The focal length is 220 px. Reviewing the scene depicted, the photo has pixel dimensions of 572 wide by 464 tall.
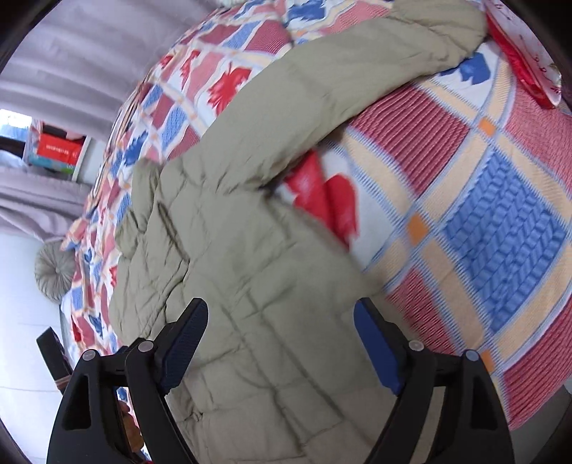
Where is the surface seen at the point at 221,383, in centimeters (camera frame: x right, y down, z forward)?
(-6.1, 14.6, 19.5)

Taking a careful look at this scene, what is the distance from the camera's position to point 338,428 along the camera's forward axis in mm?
118

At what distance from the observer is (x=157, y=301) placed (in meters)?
0.310

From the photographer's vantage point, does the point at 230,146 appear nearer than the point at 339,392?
No

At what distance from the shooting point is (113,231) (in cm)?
54.1

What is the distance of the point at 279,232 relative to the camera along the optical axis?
0.183 metres

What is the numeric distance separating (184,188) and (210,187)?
0.243 ft

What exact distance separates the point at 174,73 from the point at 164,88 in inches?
2.23

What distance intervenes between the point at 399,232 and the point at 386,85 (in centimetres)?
12.9

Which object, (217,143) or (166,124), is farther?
(166,124)

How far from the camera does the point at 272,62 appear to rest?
21.5cm

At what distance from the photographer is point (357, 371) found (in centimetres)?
12.1

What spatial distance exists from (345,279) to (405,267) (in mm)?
47

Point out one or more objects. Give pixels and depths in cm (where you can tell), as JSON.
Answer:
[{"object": "jacket", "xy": [250, 250], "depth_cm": 19.7}, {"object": "outstretched sleeve", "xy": [358, 71], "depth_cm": 14.7}, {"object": "red bag", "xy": [522, 64]}]

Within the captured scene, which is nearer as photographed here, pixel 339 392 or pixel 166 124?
pixel 339 392

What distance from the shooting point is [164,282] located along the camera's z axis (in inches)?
11.89

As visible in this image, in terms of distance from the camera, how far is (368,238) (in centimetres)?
15.3

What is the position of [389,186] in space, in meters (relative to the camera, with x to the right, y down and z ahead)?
(0.079, -0.042, 0.141)
